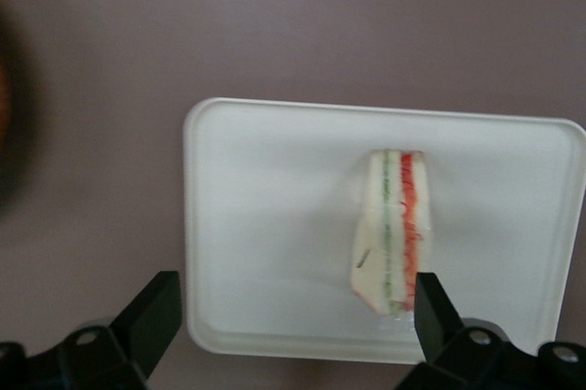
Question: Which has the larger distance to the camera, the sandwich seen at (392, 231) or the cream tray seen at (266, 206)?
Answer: I'd go with the cream tray.

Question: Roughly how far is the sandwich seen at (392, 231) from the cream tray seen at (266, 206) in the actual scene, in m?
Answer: About 0.128 meters, straight-line.

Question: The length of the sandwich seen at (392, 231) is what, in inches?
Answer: That's around 5.6 inches.

